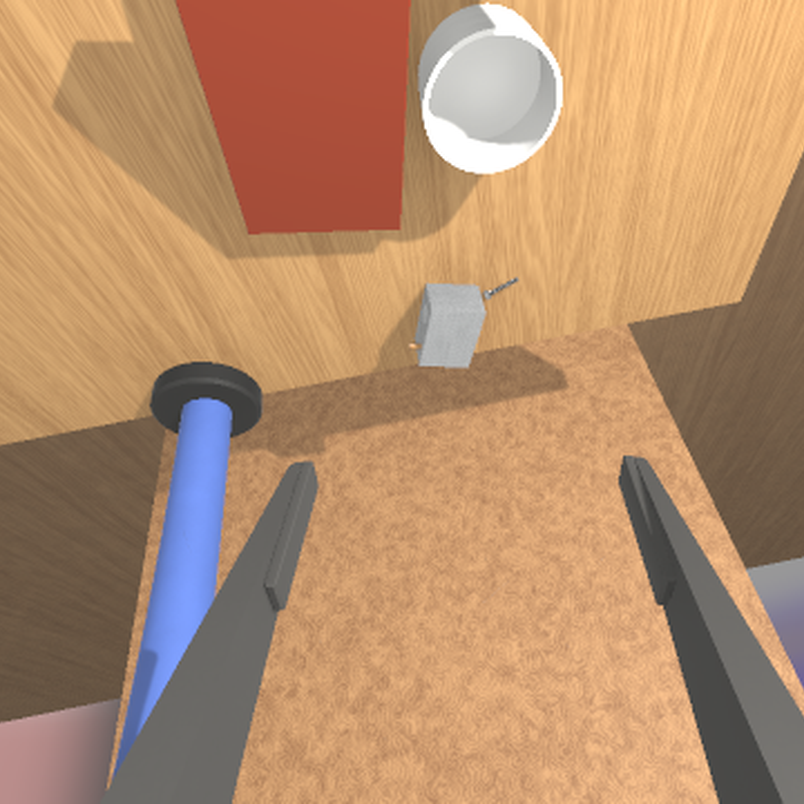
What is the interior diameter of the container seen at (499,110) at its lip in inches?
3 inches.

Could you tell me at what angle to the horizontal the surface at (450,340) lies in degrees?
0 deg.

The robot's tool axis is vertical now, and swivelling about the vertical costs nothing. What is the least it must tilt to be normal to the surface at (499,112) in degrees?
0 deg.

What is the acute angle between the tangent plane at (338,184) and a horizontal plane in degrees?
13 deg.

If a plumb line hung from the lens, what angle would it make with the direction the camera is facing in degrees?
53 deg.

